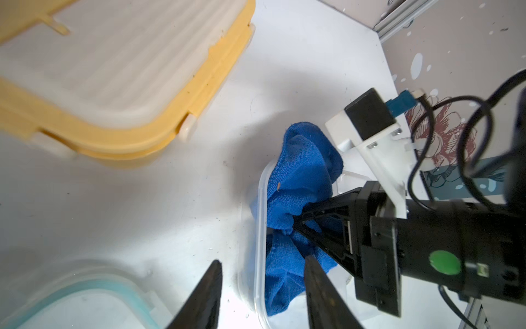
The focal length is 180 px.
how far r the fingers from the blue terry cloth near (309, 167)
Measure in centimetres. 9.6cm away.
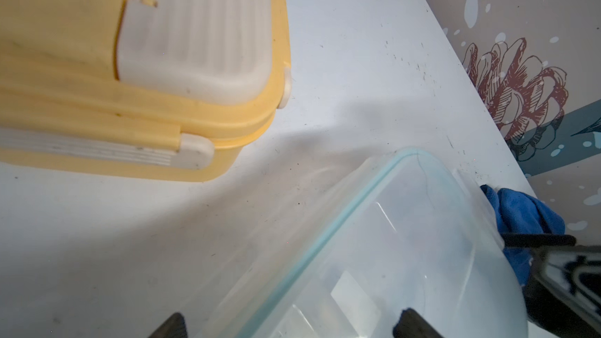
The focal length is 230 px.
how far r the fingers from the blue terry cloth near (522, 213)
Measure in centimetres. 39.2cm away.
